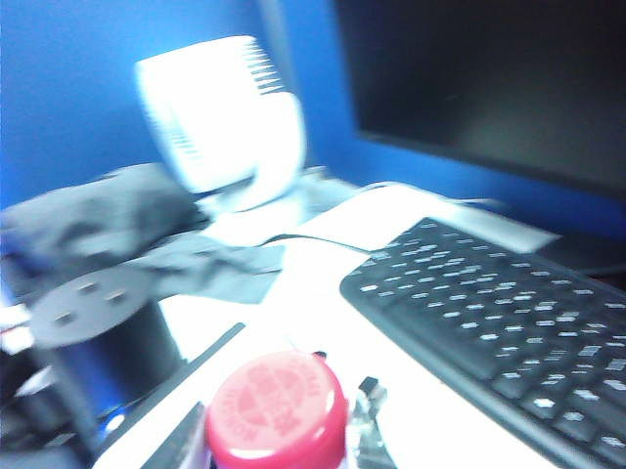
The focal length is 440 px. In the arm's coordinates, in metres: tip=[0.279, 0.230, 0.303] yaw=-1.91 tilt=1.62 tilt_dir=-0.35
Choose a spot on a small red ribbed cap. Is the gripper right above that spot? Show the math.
Small red ribbed cap: pixel (276, 411)
Spot straight below the gripper: (277, 405)
Gap right in the picture ~ 0.001 m
Gap up in the picture ~ -0.003 m
Picture right, in the arm's axes = (cos(yaw), sin(yaw)) = (cos(-1.91), sin(-1.91)) = (-0.333, -0.943)
Picture up, in the arm's axes = (-sin(yaw), cos(yaw)) = (0.943, -0.333)
Move = gap right * picture right + gap up * picture up = 0.001 * (-0.333, -0.943) + (-0.003) * (0.943, -0.333) = (-0.003, 0.000) m
New position = tip + move = (0.279, 0.230) + (-0.003, 0.000) = (0.276, 0.230) m
Distance to move = sqrt((-0.003)**2 + 0.000**2) = 0.003 m
Lined up (within 0.02 m)? 0.003 < 0.02, so yes
